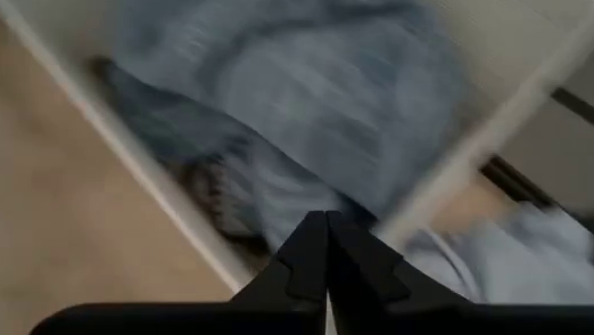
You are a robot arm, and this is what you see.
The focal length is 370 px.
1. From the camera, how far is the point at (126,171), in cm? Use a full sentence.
The range from the camera to the point at (126,171) is 42.7cm.
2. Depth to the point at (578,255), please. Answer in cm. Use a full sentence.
The picture puts the point at (578,255) at a depth of 35.0cm.
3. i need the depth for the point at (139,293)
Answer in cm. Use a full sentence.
From the viewpoint of this photo, the point at (139,293) is 37.6cm away.
